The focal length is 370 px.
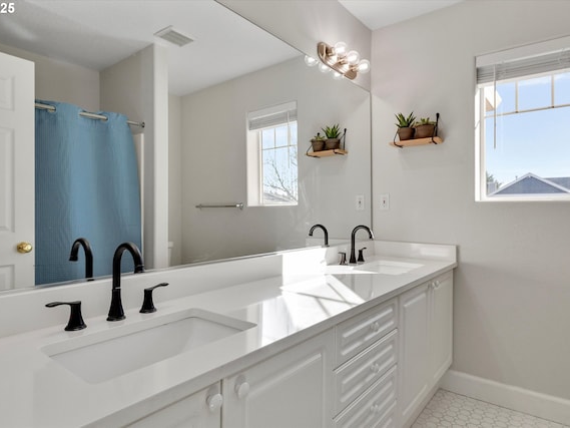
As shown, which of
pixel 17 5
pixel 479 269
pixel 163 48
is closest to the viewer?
pixel 17 5

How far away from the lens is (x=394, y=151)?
2.64m

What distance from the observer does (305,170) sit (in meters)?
2.19

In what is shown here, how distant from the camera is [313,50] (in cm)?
222

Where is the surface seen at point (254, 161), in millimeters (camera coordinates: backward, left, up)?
(-1828, 148, 258)

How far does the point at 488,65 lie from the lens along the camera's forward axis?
2.29 meters

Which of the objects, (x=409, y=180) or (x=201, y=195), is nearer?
(x=201, y=195)

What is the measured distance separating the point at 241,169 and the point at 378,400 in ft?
3.83

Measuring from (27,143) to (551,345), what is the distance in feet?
8.77

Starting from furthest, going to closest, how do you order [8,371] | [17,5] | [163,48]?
1. [163,48]
2. [17,5]
3. [8,371]

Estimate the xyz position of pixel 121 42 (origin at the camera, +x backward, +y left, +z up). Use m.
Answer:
(-1.24, 0.55, 0.57)

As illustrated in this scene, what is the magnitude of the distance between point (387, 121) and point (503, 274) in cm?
127

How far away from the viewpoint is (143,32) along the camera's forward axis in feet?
4.31

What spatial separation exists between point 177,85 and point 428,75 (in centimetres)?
179

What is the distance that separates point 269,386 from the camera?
3.25 ft

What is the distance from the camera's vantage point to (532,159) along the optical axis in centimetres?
222

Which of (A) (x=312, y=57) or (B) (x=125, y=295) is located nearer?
(B) (x=125, y=295)

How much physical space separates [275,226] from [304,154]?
0.49 m

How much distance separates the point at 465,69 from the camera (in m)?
2.35

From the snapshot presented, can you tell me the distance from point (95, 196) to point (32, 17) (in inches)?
21.0

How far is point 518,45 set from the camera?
2.18m

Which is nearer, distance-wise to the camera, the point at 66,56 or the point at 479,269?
the point at 66,56

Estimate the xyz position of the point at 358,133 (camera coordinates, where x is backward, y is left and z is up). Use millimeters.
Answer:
(-2609, -519, 568)
